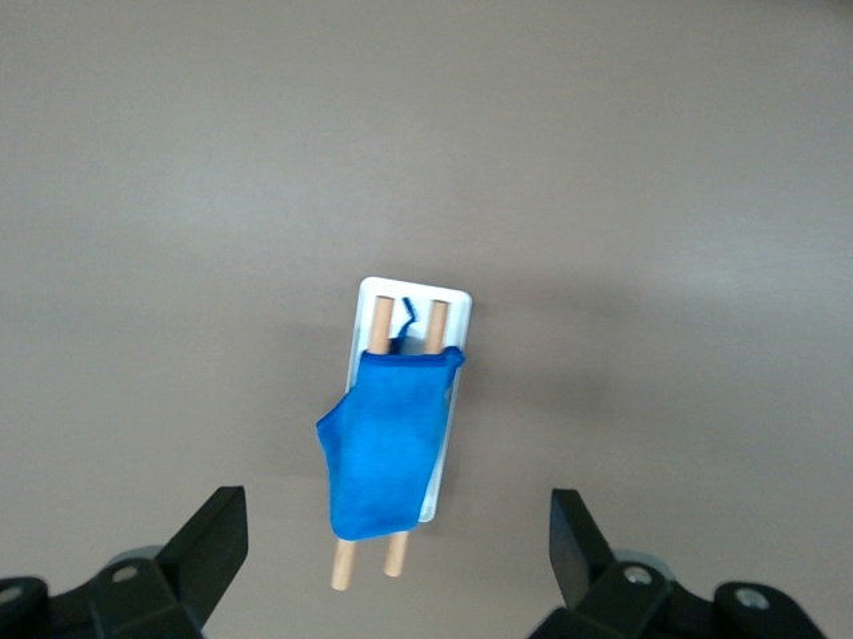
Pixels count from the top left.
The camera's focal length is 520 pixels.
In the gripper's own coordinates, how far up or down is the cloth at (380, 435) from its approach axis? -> down 4.2cm
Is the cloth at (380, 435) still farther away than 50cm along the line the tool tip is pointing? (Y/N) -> N
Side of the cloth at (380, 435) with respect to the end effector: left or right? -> left
